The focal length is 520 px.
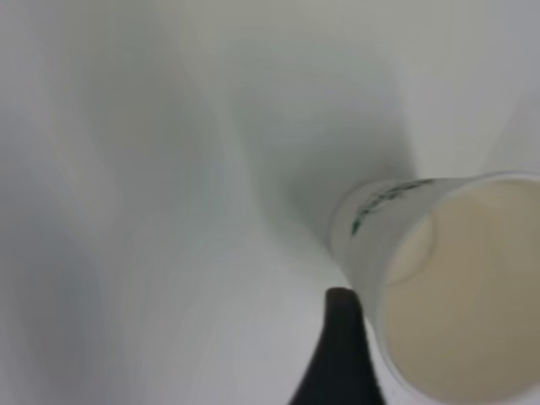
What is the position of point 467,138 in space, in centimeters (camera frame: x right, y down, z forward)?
(11.9, -4.4, 32.4)

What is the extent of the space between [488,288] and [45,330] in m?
0.241

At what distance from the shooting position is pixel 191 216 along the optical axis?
0.303 m

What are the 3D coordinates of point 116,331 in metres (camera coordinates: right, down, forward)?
(-0.094, 0.073, 0.309)

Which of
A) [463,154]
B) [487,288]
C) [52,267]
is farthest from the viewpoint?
[463,154]

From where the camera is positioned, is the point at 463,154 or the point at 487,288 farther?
the point at 463,154

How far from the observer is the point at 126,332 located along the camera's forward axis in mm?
310

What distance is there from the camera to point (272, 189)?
0.309 metres

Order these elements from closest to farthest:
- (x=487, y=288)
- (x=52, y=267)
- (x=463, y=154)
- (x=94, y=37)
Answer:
(x=487, y=288) → (x=94, y=37) → (x=52, y=267) → (x=463, y=154)

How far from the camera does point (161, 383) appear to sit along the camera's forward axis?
1.050 ft

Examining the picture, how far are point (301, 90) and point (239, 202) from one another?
75mm

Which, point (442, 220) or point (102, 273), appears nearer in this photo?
point (442, 220)

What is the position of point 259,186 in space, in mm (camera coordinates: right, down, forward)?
(-10, -14, 307)

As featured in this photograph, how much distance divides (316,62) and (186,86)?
2.95 inches

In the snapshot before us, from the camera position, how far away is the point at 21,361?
0.994ft

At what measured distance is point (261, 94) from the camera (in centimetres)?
29.6

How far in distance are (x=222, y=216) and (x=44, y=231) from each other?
0.324 feet

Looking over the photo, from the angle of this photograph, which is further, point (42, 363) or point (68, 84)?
point (42, 363)

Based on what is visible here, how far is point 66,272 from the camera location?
29.7 centimetres

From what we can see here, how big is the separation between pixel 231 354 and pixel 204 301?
39 mm

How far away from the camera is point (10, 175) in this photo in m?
0.281

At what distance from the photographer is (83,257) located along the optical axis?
11.71 inches

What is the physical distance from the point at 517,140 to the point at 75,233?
0.274 m
